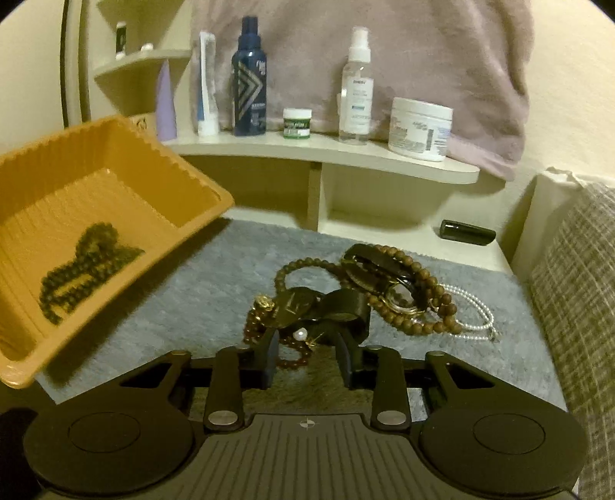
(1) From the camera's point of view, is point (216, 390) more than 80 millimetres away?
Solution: Nope
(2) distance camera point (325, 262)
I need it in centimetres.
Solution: It's roughly 26.0 centimetres from the lens.
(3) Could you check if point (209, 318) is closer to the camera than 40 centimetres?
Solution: Yep
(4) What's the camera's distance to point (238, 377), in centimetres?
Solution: Maybe 7.3 centimetres.
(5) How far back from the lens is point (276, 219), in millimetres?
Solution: The depth is 351 millimetres.
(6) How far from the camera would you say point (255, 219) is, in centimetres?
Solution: Maybe 34.9 centimetres.
